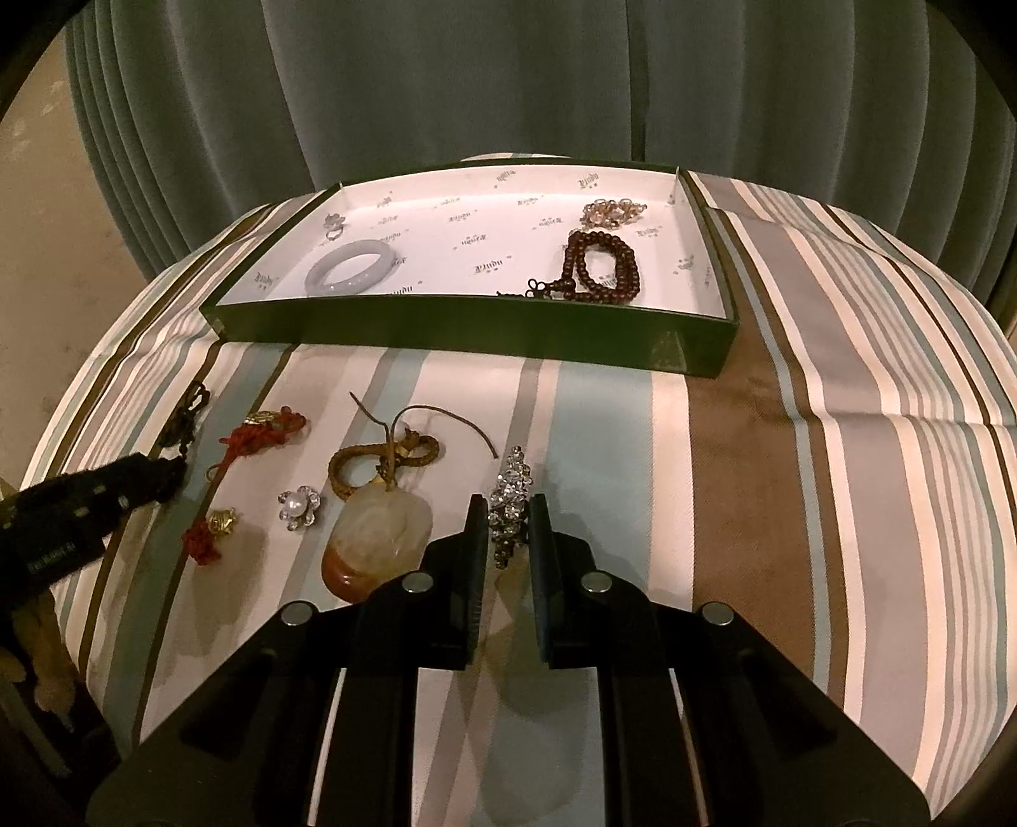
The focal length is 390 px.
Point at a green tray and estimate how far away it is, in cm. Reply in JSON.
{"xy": [471, 331], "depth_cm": 17.8}
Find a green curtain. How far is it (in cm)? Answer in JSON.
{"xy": [509, 83], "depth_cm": 47.9}
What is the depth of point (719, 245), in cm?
23.6
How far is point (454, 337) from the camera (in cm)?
18.3
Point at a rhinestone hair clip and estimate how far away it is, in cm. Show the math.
Position in the image: (512, 493)
Opposite edges: (497, 568), (518, 445)
Span in pixels = √((518 - 497)² + (568 - 445)²) = 125 px
Actual span ≈ 4.4 cm
Distance from the camera = focal length × actual span / span in pixels = 390 × 4.4 / 125 = 13.7 cm
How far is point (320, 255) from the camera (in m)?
0.291
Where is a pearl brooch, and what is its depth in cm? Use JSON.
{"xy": [299, 506], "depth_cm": 14.3}
